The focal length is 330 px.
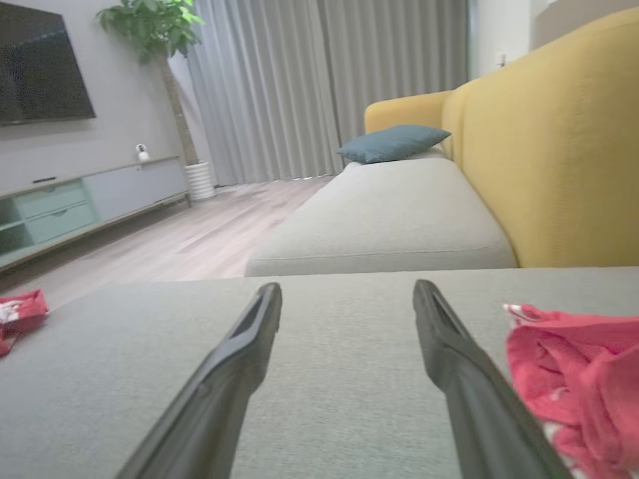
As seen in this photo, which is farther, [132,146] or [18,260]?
[132,146]

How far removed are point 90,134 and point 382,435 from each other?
129.22 inches

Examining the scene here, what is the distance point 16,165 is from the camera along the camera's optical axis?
2.230 m

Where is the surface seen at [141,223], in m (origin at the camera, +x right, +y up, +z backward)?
(-1.516, 0.128, -2.923)

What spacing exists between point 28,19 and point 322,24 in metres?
2.366

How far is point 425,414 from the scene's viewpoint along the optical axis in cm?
21.1

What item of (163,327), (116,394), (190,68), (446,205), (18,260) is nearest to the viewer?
(116,394)

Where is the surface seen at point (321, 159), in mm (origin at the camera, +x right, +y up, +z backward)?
(26, 910, -3872)

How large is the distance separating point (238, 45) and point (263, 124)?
2.665ft

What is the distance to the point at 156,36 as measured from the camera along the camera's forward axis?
3147 millimetres

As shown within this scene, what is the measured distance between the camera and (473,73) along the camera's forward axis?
2913 mm

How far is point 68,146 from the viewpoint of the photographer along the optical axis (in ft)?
8.435

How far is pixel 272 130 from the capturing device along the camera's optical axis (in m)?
3.921

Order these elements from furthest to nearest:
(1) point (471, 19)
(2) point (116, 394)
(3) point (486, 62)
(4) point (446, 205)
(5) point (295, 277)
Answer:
(1) point (471, 19), (3) point (486, 62), (4) point (446, 205), (5) point (295, 277), (2) point (116, 394)

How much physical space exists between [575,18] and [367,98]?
263.5cm

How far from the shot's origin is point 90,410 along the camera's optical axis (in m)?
0.282

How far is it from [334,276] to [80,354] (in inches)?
12.46

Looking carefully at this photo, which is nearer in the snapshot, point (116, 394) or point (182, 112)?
point (116, 394)

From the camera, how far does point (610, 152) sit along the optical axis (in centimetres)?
41.6

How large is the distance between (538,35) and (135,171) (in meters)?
2.717

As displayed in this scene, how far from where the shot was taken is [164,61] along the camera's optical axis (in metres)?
3.319

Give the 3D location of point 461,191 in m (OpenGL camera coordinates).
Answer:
(0.391, 0.131, -0.889)

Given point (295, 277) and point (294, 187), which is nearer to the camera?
point (295, 277)
